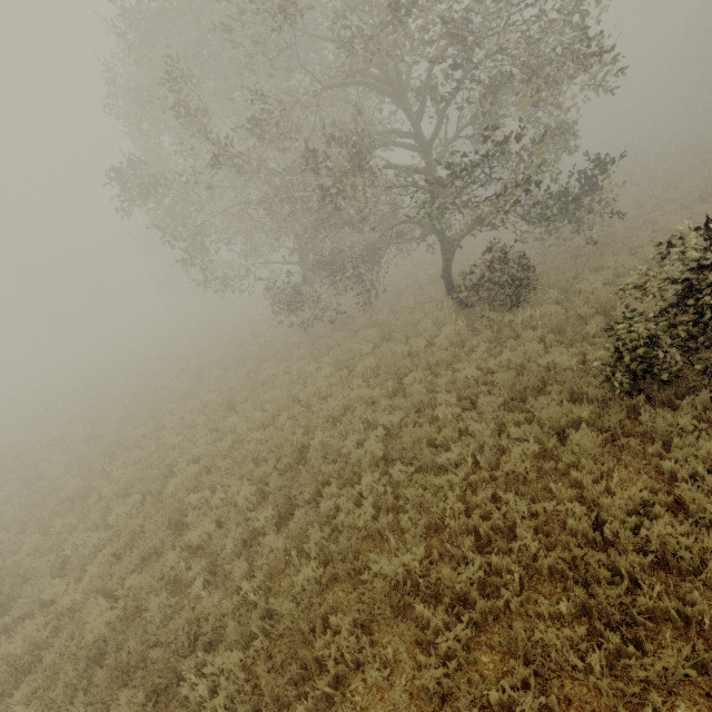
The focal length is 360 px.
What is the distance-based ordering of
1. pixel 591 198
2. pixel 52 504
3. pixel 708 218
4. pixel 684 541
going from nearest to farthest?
pixel 684 541
pixel 708 218
pixel 52 504
pixel 591 198

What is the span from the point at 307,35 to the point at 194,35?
256 inches

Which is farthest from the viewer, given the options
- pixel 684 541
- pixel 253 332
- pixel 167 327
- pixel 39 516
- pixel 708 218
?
pixel 167 327

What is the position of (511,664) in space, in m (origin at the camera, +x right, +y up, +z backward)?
(1.68, -3.35, -3.86)

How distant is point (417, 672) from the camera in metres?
3.90

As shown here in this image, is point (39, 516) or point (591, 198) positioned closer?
point (39, 516)

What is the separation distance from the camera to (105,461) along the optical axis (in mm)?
12758

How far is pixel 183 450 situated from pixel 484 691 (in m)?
10.4

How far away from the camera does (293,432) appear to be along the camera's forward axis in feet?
32.8

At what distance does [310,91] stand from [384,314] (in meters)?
8.95

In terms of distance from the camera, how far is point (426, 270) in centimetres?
2077

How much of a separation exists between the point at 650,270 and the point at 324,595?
7758 millimetres

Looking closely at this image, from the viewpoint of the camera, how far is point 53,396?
27.0 metres

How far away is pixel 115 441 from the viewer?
1348cm

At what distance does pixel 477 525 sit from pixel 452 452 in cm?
171

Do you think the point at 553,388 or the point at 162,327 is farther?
the point at 162,327

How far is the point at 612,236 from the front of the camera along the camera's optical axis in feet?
47.8

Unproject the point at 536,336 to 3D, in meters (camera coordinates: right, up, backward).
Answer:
(5.07, 0.55, -9.98)

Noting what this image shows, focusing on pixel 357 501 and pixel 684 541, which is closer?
pixel 684 541

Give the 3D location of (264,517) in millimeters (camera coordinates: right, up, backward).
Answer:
(-1805, -3183, -7000)

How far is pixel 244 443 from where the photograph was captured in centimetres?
1031

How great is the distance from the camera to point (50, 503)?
10703 millimetres
